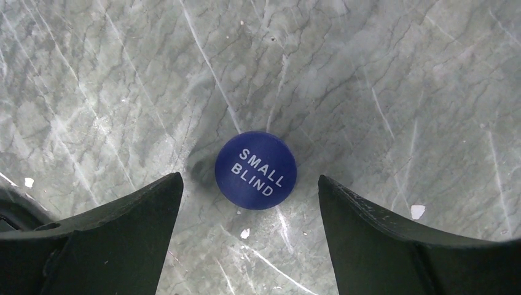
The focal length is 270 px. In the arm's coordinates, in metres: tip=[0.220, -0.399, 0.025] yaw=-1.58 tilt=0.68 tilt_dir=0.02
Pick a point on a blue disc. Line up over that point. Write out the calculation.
Blue disc: pixel (255, 171)
Going straight down, the gripper lands at: (249, 176)
Offset right in the picture ≈ 0.003 m
Offset up in the picture ≈ 0.004 m
Picture right, in the arm's axes = (cos(yaw), sin(yaw)) = (cos(-1.58), sin(-1.58)) = (-0.009, -1.000)
Picture up, in the arm's axes = (-sin(yaw), cos(yaw)) = (1.000, -0.009)
Move = offset right × picture right + offset up × picture up = 0.003 × (-0.009, -1.000) + 0.004 × (1.000, -0.009) = (0.004, -0.003) m
Target = tip + move = (0.220, -0.399) + (0.004, -0.003) = (0.224, -0.402) m
Distance to move = √(0.004² + (-0.003)²) = 0.005 m
Lined up already (within 0.02 m)? 0.005 < 0.02, so yes
